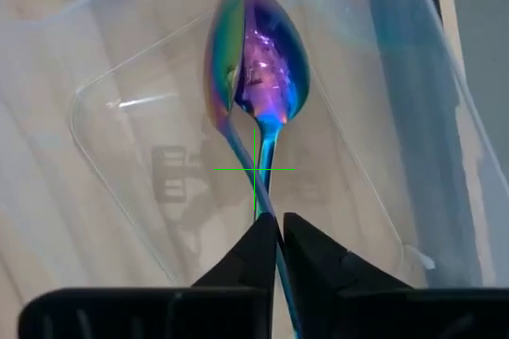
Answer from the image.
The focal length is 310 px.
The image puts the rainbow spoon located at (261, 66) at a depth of one hundred eleven millimetres.
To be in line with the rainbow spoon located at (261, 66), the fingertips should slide eight millimetres to the left.
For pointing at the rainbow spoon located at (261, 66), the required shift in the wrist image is up.
